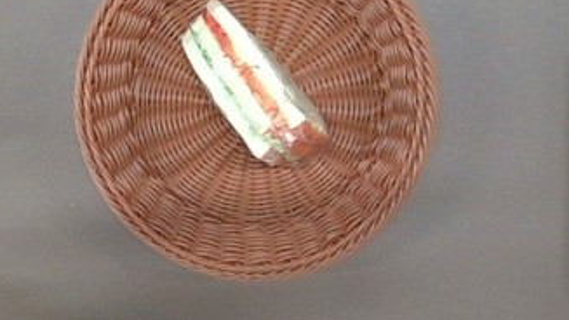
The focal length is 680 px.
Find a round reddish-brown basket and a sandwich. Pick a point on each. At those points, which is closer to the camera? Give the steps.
Round reddish-brown basket: pixel (148, 148), depth ~ 60.3 cm
Sandwich: pixel (253, 84), depth ~ 49.5 cm
Compare the depths: 49.5 < 60.3
Closer: sandwich
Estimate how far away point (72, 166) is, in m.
0.62
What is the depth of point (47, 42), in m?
0.59
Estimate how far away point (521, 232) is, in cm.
62.2
